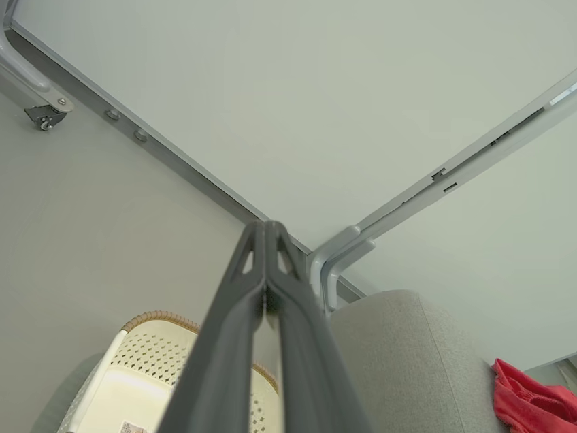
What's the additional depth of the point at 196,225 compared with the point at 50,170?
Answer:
roughly 8.6 inches
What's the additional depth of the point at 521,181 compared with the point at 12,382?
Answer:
roughly 18.2 inches
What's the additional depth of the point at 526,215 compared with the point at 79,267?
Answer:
roughly 14.6 inches
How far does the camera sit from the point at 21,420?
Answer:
roughly 14.7 inches
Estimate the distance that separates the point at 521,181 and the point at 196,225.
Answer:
roughly 31.3 inches
